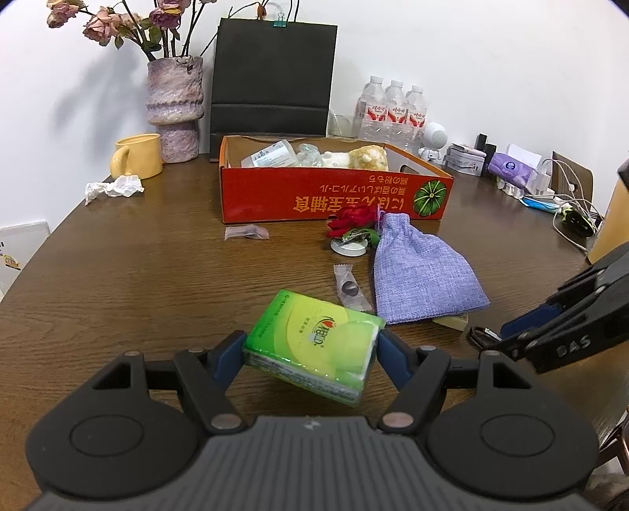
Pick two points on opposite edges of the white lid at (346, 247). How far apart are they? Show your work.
True size ≈ 3.7 cm
Edges: (331, 247), (366, 248)
Apparent size = √((366 − 331)² + (248 − 247)²) = 35 px
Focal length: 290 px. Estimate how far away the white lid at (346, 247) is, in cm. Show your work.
Depth = focal length × true size / apparent size = 290 × 3.7 / 35 = 30.7 cm
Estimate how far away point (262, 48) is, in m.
0.483
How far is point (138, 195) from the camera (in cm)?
41.1
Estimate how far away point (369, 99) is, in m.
0.664
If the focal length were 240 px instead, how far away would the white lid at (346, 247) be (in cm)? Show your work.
Depth = focal length × true size / apparent size = 240 × 3.7 / 35 = 25.4 cm
